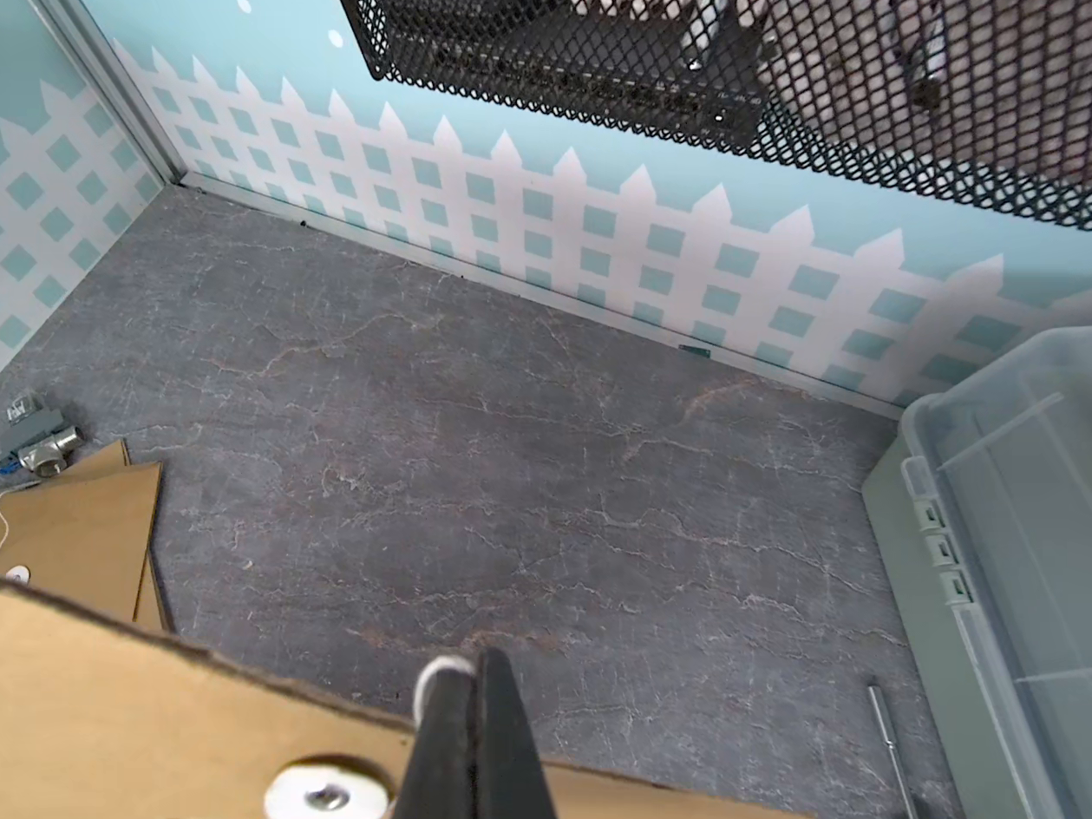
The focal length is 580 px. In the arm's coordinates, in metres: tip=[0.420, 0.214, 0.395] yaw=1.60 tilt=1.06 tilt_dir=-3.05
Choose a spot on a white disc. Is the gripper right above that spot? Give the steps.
White disc: at (320, 799)
Going straight down, the gripper lands at: (528, 777)
Gap right in the image ≈ -0.034 m
Gap up in the image ≈ -0.012 m
Image right, in the arm's axes = (cos(yaw), sin(yaw)) = (cos(1.60), sin(1.60)) = (-0.029, 1.000)
Image up, in the arm's axes = (-sin(yaw), cos(yaw)) = (-1.000, -0.029)
Move = gap right × image right + gap up × image up = -0.034 × (-0.029, 1.000) + (-0.012) × (-1.000, -0.029) = (0.013, -0.034) m
New position = tip + move = (0.420, 0.214) + (0.013, -0.034) = (0.433, 0.180) m
Distance to move = √(0.013² + (-0.034)²) = 0.036 m
Lined up (within 0.02 m)? 0.036 ≥ 0.02, so no
